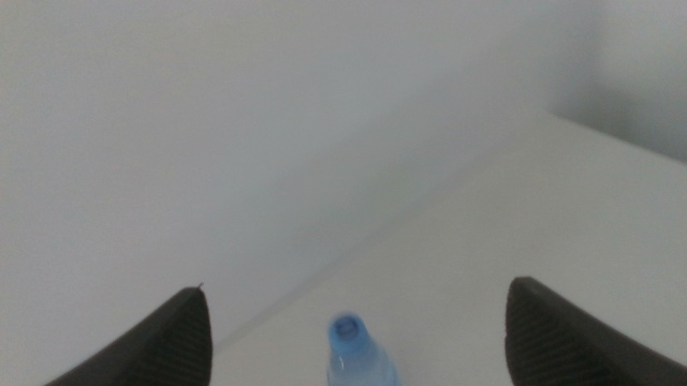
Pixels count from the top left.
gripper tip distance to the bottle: 32 centimeters
